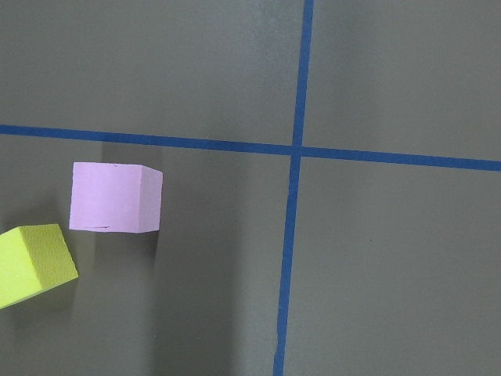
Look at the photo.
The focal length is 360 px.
I'd like to know the width of the light-pink block seen at <114, 198>. No need to be exact.
I'd say 82 mm.

What's the camera's distance to the yellow block seen at <31, 262>? No need to be exact.
Somewhere near 320 mm.

